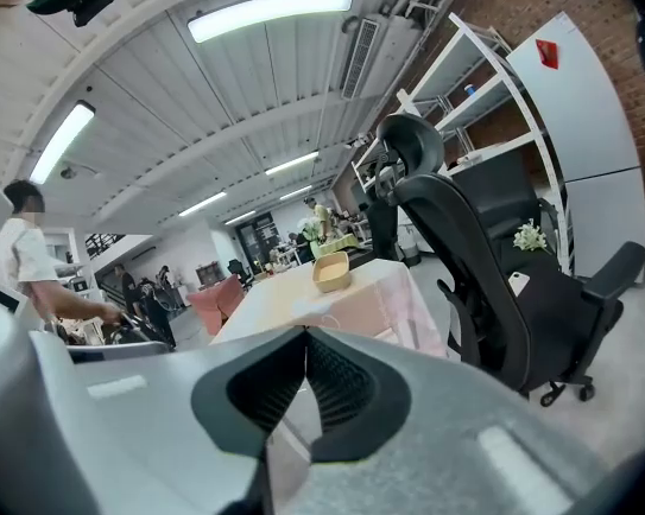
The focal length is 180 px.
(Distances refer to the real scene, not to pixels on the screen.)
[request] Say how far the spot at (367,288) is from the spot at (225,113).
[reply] Just about 2.72 m.
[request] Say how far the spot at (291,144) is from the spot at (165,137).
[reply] Just about 2.43 m.
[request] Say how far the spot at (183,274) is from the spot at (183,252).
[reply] Just about 0.68 m.
